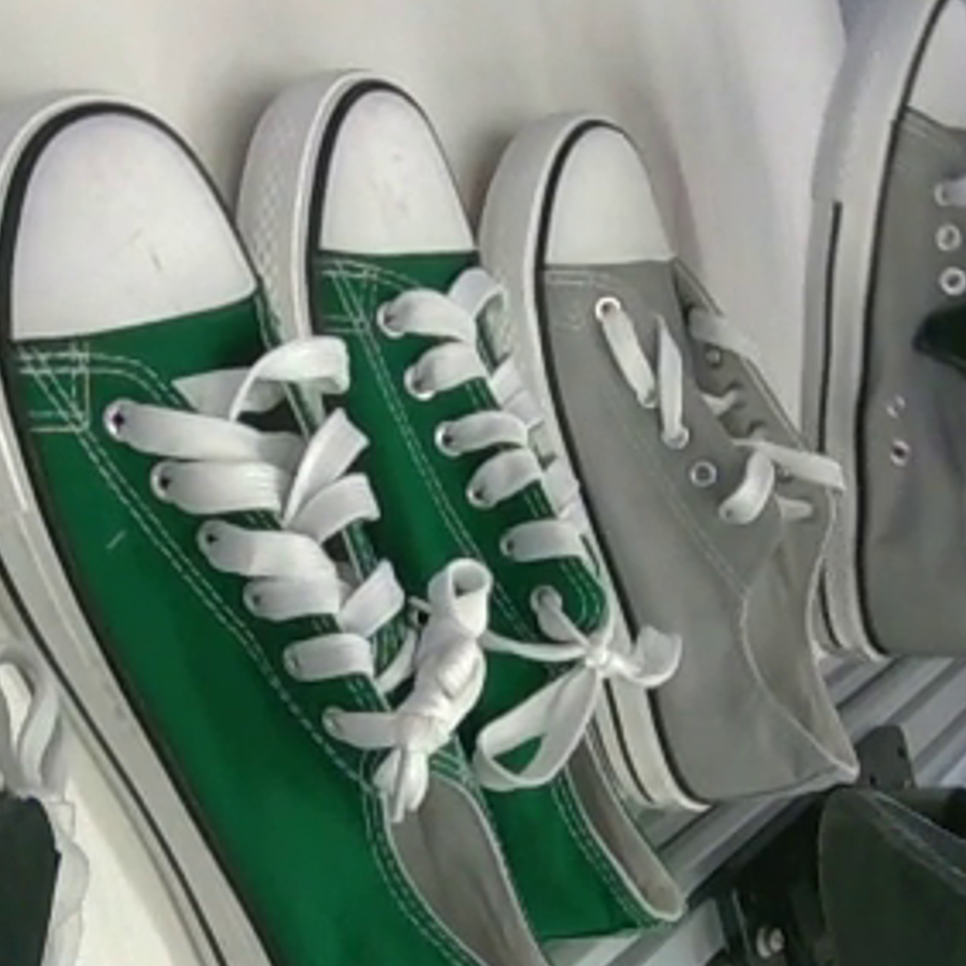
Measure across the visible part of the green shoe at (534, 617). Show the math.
Actual span ~ 25.2 cm
Edge pixels: (310, 84), (662, 921)
Span in the image = sqrt((662 - 310)**2 + (921 - 84)**2) = 908 px
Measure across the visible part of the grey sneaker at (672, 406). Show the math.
Actual span ~ 24.2 cm
Edge pixels: (603, 124), (767, 793)
Span in the image = sqrt((767 - 603)**2 + (793 - 124)**2) = 689 px
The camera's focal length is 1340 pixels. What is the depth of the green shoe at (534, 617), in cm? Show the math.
Depth = focal length * actual span / span in the image = 1340 * 25.2 / 908 = 37.2 cm
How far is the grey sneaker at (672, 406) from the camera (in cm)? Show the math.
Depth = focal length * actual span / span in the image = 1340 * 24.2 / 689 = 47.1 cm
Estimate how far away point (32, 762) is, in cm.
23.6
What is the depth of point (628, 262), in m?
0.460
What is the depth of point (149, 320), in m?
0.300
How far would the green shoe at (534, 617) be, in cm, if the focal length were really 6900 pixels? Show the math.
Depth = focal length * actual span / span in the image = 6900 * 25.2 / 908 = 191.5 cm
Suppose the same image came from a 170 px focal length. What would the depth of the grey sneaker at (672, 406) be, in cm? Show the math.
Depth = focal length * actual span / span in the image = 170 * 24.2 / 689 = 6.0 cm
